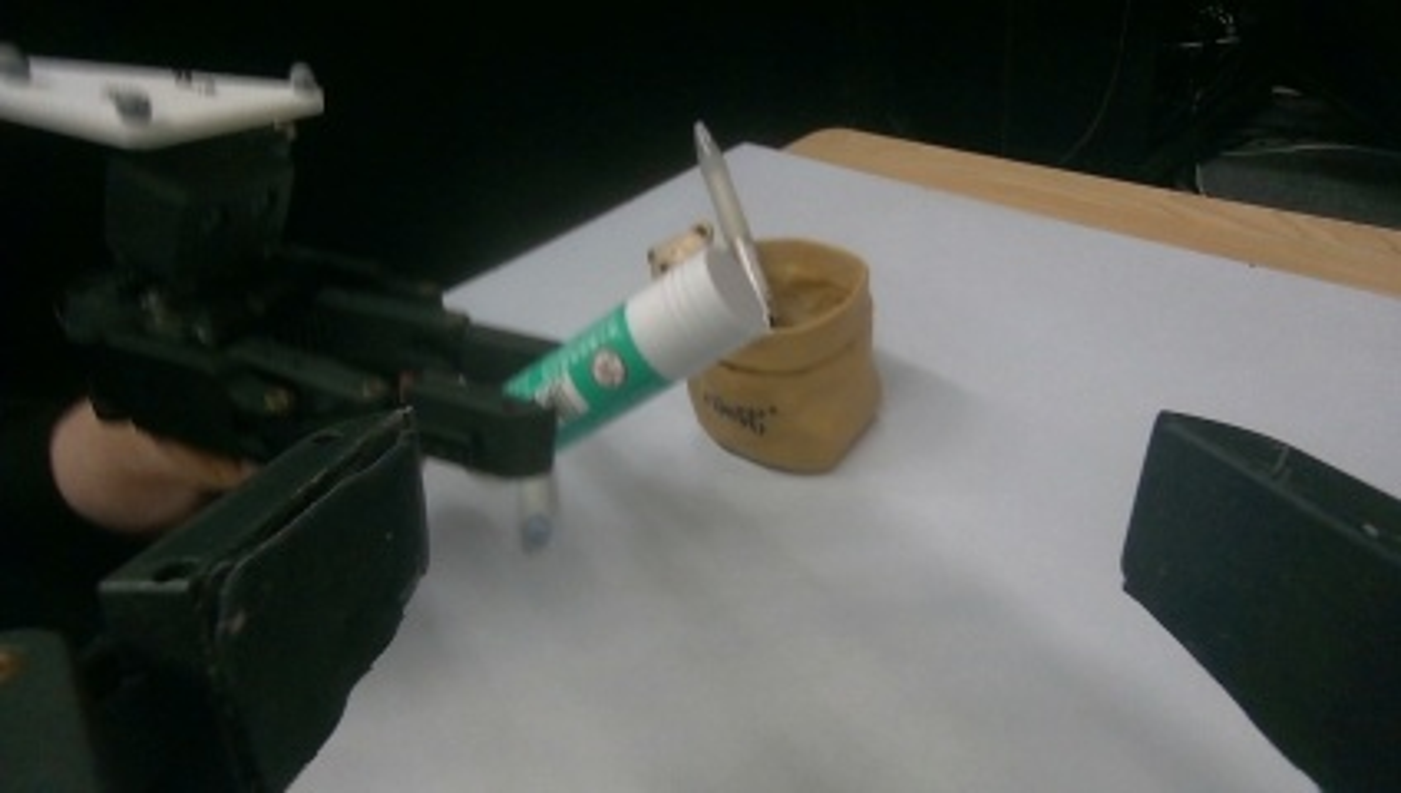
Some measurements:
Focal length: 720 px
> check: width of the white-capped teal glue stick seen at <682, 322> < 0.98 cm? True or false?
false
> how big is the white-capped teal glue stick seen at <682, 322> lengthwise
6.3 cm, roughly.
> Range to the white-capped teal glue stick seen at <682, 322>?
It's 16.9 cm away.
